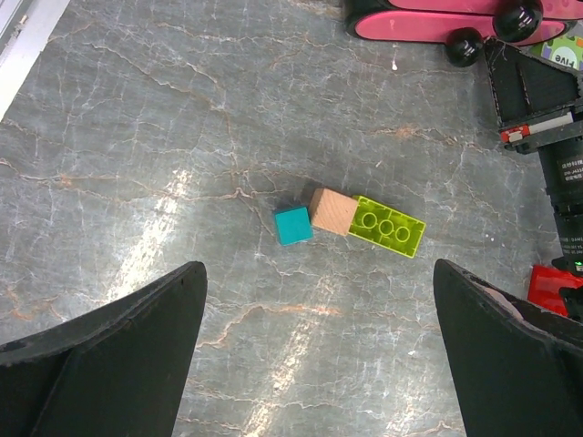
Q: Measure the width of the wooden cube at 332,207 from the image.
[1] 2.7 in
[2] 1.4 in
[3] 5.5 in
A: [2]
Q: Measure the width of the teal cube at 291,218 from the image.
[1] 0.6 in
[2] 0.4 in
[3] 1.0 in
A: [3]
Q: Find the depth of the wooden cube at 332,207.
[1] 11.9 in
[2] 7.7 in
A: [1]
